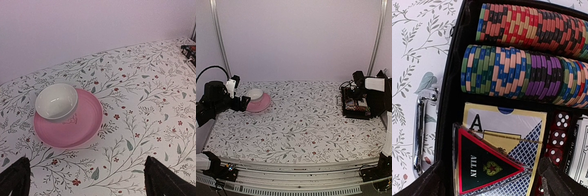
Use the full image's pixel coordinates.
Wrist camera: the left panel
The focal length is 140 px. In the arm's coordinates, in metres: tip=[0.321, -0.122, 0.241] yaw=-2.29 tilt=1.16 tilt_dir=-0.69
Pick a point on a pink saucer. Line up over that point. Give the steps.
Pink saucer: at (80, 126)
Going straight down, the gripper lands at: (95, 186)
Gap right in the picture ≈ -0.037 m
Gap up in the picture ≈ 0.159 m
Picture right, in the arm's axes = (cos(yaw), sin(yaw)) = (cos(-2.29), sin(-2.29)) = (-0.659, -0.752)
Picture up, in the arm's axes = (-sin(yaw), cos(yaw)) = (0.752, -0.659)
Move = gap right × picture right + gap up × picture up = -0.037 × (-0.659, -0.752) + 0.159 × (0.752, -0.659) = (0.144, -0.077) m
Target = tip + move = (0.321, -0.122) + (0.144, -0.077) = (0.465, -0.199) m
Distance to move = √(0.144² + (-0.077)²) = 0.163 m
Lined up to begin with (within 0.02 m)? 0.163 ≥ 0.02, so no
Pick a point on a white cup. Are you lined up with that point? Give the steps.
White cup: at (57, 101)
Going straight down, the gripper lands at: (95, 186)
Gap right in the picture ≈ -0.104 m
Gap up in the picture ≈ 0.228 m
Picture right, in the arm's axes = (cos(yaw), sin(yaw)) = (cos(-2.29), sin(-2.29)) = (-0.659, -0.752)
Picture up, in the arm's axes = (-sin(yaw), cos(yaw)) = (0.752, -0.659)
Move = gap right × picture right + gap up × picture up = -0.104 × (-0.659, -0.752) + 0.228 × (0.752, -0.659) = (0.240, -0.072) m
Target = tip + move = (0.321, -0.122) + (0.240, -0.072) = (0.561, -0.194) m
Distance to move = √(0.240² + (-0.072)²) = 0.251 m
Lined up (within 0.02 m)? 0.251 ≥ 0.02, so no
